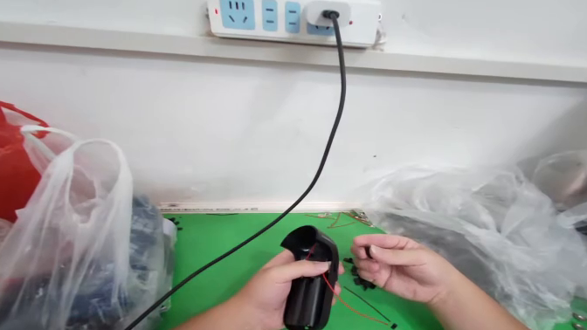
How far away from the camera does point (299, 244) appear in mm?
312

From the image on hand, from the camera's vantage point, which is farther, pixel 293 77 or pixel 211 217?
pixel 211 217

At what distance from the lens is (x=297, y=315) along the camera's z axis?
0.796ft

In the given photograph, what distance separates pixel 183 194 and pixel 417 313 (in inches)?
18.23

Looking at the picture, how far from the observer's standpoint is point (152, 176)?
1.662 ft

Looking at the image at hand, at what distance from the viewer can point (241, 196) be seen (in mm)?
520

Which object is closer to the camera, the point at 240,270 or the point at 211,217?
the point at 240,270

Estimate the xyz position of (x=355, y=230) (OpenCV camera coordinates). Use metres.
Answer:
(0.112, 0.158, 0.470)

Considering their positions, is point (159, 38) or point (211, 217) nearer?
point (159, 38)

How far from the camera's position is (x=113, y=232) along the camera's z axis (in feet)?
0.786

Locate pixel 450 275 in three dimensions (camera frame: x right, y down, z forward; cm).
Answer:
(17.4, 16.2, 26.5)

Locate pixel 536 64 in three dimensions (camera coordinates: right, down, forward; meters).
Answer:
(0.347, -0.187, 0.393)

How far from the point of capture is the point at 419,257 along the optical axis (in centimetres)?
26.6

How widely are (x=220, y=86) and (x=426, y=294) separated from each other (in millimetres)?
431

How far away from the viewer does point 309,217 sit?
0.519 metres

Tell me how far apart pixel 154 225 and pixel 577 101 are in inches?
27.50

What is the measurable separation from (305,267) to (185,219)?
31.8cm

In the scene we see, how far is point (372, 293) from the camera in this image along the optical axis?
1.081ft

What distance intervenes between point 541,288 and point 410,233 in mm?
208

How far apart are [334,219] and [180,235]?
0.269 m

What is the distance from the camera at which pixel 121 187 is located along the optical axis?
9.68 inches
